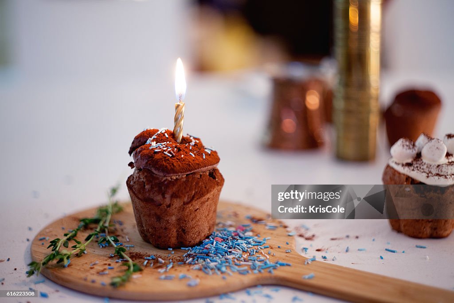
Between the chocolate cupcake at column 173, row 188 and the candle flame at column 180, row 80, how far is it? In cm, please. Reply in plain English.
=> Close to 7.7 cm.
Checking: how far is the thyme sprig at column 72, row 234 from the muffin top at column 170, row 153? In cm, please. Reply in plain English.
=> It's about 8.7 cm.
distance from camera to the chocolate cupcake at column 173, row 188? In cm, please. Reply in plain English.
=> It's 46.0 cm away.
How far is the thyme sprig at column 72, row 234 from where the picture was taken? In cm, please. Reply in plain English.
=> 47.9 cm or so.
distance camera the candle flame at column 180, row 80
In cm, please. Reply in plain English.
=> 48.9 cm from the camera.
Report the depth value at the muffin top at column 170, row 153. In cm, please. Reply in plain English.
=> About 46.3 cm from the camera.
